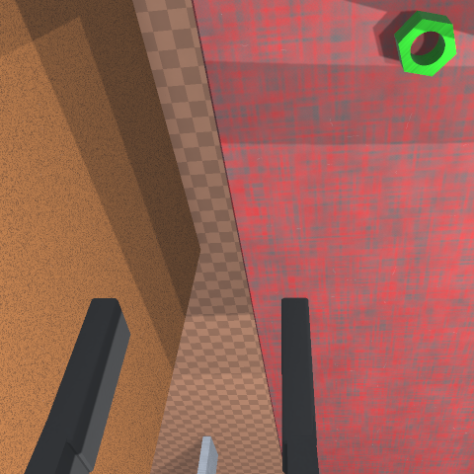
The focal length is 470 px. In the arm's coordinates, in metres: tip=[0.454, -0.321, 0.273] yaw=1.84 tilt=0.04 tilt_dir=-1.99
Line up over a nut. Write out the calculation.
Nut: at (433, 56)
Going straight down, the gripper lands at: (262, 7)
Error right in the picture ≈ 0.131 m
Error up in the picture ≈ -0.033 m
Picture right, in the arm's axes = (cos(yaw), sin(yaw)) = (cos(1.84), sin(1.84)) = (-0.266, 0.964)
Picture up, in the arm's axes = (-sin(yaw), cos(yaw)) = (-0.964, -0.266)
Move = error right · picture right + error up · picture up = 0.131 · (-0.266, 0.964) + (-0.033) · (-0.964, -0.266) = (-0.003, 0.135) m
New position = tip + move = (0.454, -0.321) + (-0.003, 0.135) = (0.451, -0.186) m
Length of the move = √((-0.003)² + 0.135²) = 0.135 m
Lined up before the move (within 0.02 m)? 0.135 ≥ 0.02, so no
